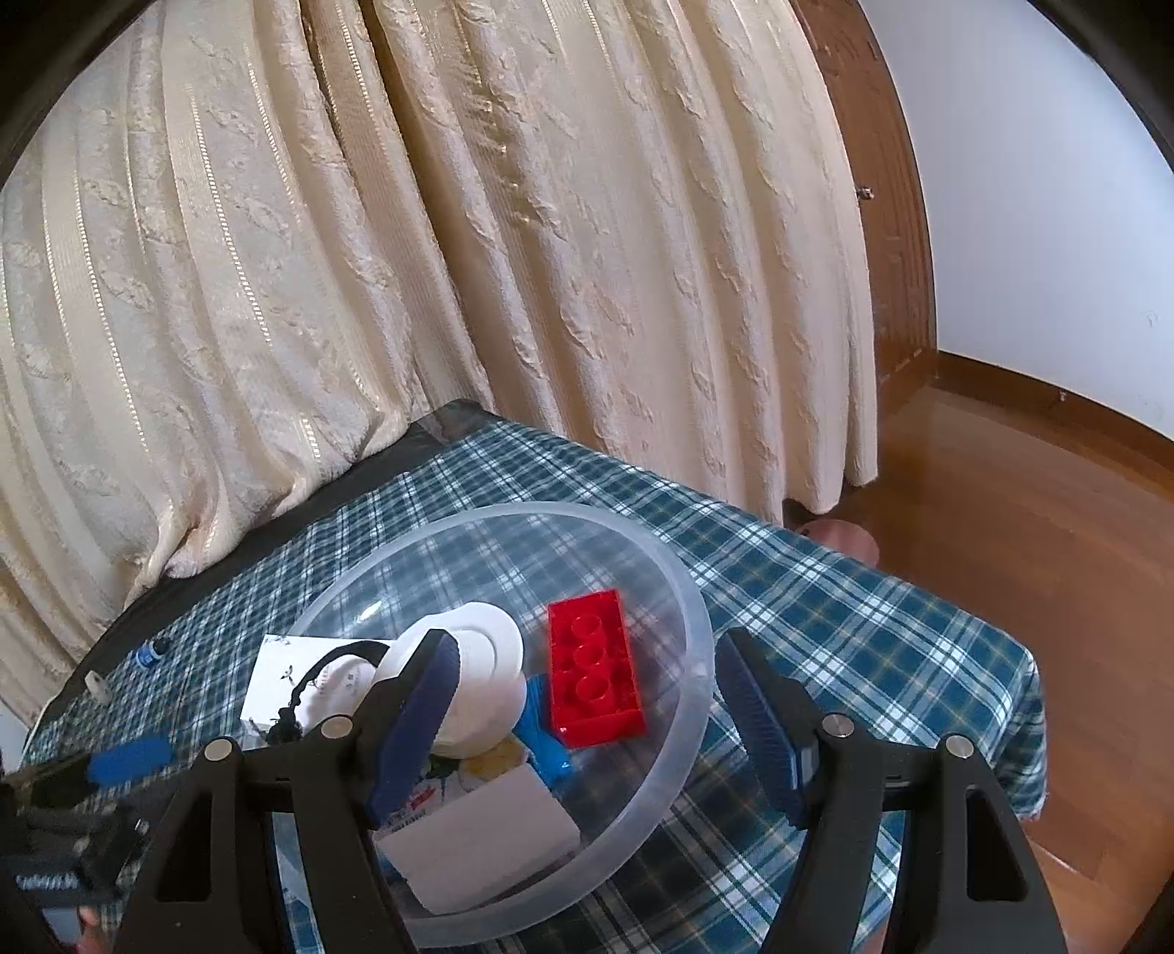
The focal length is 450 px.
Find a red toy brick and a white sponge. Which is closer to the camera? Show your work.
Red toy brick: at (593, 674), depth ≈ 15.8 cm
White sponge: at (467, 853), depth ≈ 9.2 cm
Comparison: 9.2 < 15.8
Closer: white sponge
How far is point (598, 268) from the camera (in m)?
0.665
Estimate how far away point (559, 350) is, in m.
0.622
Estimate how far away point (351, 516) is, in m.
0.398
